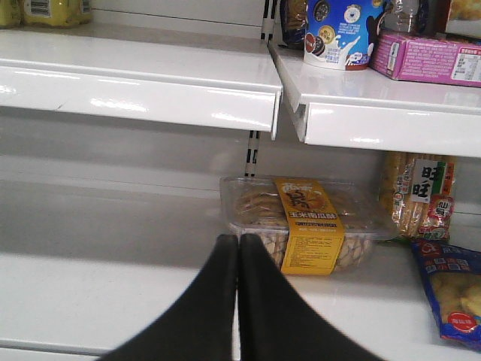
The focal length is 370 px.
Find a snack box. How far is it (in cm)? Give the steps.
Pixel: (403, 56)
Endpoints: (424, 81), (430, 38)
Size in the image = √((430 - 424)² + (81 - 38)²) = 43 px
Actual size ≈ 3.7 cm
Depth = focal length · actual size / size in the image = 370 · 3.7 / 43 = 31.8 cm
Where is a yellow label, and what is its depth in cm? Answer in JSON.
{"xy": [316, 229], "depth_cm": 48.5}
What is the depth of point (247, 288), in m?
0.088
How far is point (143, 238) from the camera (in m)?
0.586
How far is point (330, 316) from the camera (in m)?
0.472
